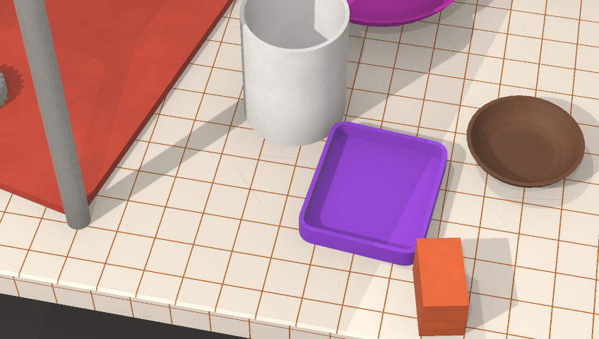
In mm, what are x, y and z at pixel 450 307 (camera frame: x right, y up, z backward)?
(96, -88, -800)

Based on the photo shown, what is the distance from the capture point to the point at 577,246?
872 mm

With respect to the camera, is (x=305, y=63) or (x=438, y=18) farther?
(x=438, y=18)

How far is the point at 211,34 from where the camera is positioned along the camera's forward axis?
997 millimetres

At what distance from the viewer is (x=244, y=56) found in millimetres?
884

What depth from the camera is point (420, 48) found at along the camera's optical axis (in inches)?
38.89

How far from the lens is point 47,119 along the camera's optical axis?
78.7 cm

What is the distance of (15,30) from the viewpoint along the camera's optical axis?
987 millimetres

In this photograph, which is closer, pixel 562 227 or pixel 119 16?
pixel 562 227

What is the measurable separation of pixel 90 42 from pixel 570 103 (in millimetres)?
372

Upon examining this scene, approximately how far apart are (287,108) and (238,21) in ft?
0.461

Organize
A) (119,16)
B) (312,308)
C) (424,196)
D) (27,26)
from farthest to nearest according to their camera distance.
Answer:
(119,16) > (424,196) > (312,308) > (27,26)

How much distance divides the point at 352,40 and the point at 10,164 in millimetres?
282

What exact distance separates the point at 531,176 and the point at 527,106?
58 millimetres

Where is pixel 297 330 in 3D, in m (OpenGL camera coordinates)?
(-0.001, -0.107, -0.837)

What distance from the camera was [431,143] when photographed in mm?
908

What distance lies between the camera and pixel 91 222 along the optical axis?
0.883 m
